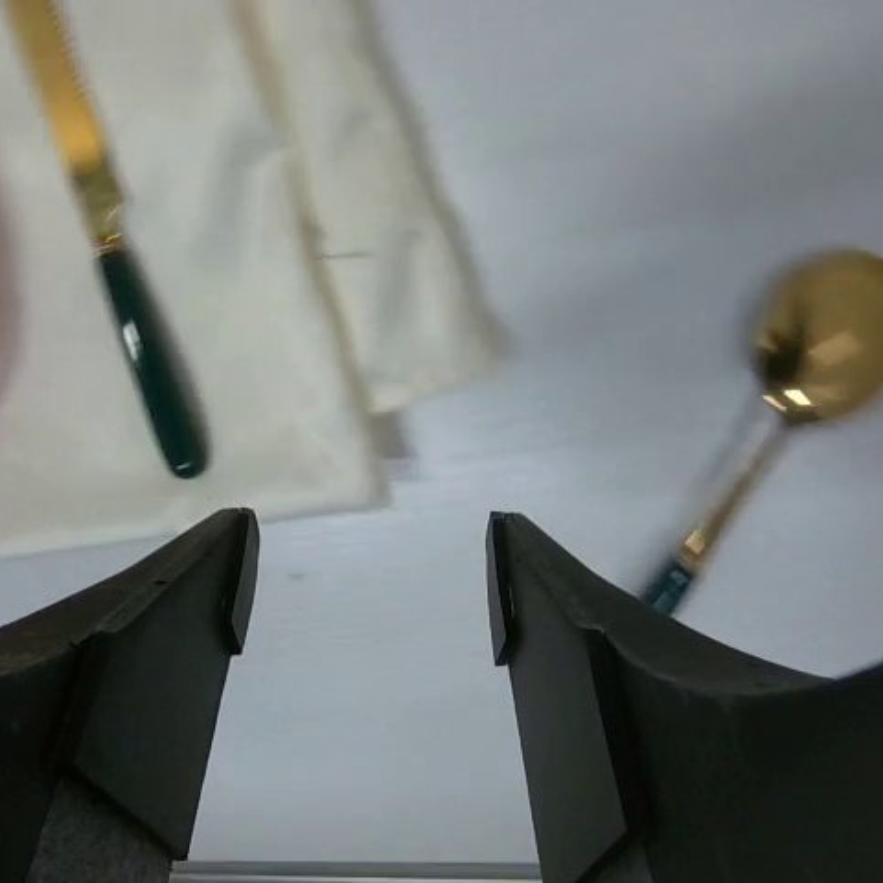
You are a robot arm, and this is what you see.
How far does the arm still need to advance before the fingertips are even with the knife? 14.8 cm.
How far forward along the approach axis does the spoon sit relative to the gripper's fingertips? 6.8 cm.
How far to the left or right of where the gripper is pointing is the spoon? Right: 12.5 cm.
